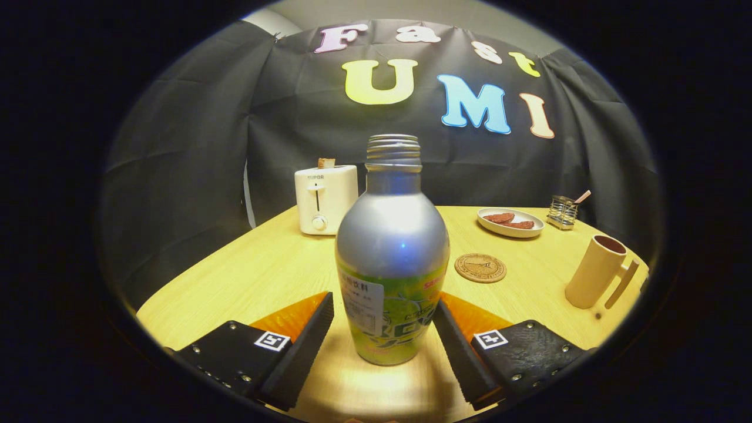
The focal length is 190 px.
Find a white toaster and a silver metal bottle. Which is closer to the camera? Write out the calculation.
White toaster: pixel (325, 185), depth ≈ 35.2 cm
Silver metal bottle: pixel (392, 237), depth ≈ 8.4 cm
Depths: 8.4 < 35.2
Answer: silver metal bottle
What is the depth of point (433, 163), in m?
0.687
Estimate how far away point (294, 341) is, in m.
0.073
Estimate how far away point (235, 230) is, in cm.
63.2
